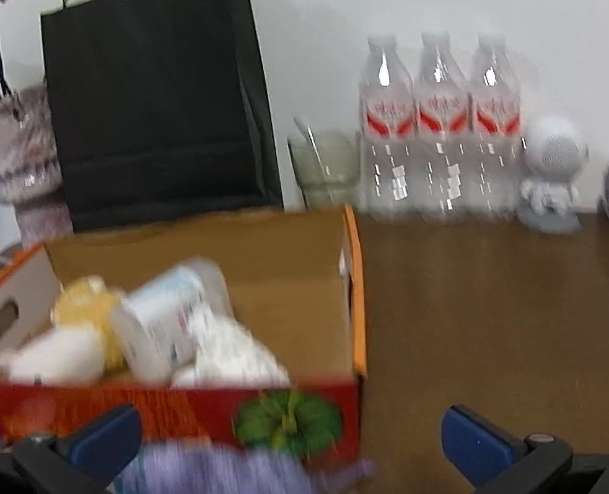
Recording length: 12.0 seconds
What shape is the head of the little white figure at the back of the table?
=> Round, like a ball
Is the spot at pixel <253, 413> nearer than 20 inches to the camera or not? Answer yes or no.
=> Yes
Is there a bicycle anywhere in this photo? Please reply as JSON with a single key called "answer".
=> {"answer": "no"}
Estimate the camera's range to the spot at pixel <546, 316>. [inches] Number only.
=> 13.5
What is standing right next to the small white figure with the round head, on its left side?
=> A clear plastic bottle with a red and white label is next to it.
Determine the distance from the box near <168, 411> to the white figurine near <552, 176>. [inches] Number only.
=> 18.6
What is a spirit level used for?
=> A spirit level is used to check whether a surface is perfectly horizontal or vertical.
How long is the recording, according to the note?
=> 12.0 seconds
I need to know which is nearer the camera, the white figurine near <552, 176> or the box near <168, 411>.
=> box
